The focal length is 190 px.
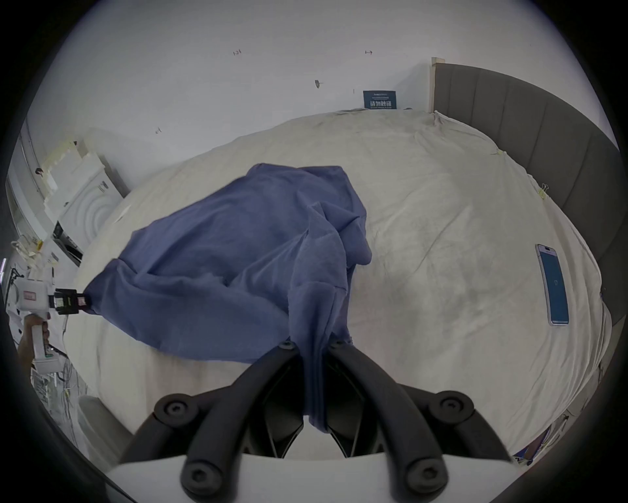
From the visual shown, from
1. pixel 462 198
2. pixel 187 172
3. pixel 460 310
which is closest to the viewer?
pixel 460 310

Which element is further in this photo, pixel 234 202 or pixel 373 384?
pixel 234 202

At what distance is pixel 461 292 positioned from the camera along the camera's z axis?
184 mm

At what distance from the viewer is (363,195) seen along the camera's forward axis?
30.9cm

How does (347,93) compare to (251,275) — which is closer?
(251,275)

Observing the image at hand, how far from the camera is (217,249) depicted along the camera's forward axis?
0.266m

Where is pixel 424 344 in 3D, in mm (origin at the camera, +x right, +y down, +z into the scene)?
(120, 101, 164)

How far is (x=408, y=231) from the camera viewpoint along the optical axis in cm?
24.9

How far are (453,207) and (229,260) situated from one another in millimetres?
372

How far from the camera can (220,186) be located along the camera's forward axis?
1.435 feet

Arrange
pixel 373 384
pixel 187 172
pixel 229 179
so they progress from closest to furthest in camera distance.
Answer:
1. pixel 373 384
2. pixel 229 179
3. pixel 187 172

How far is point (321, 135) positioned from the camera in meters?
0.530

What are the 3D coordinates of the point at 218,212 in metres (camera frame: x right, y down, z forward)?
(-0.177, -0.072, 0.307)

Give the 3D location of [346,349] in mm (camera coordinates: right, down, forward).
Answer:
(15, 46, 80)

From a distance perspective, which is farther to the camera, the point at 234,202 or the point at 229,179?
the point at 229,179

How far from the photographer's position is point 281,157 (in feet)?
1.554

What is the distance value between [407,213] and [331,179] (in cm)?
14.0

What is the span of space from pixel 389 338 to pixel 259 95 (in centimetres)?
106.3

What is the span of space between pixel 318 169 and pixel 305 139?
0.949 ft

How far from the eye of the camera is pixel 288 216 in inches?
10.72

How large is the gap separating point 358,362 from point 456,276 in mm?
210

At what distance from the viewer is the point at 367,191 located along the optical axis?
1.032 ft

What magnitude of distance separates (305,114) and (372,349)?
1.011 meters
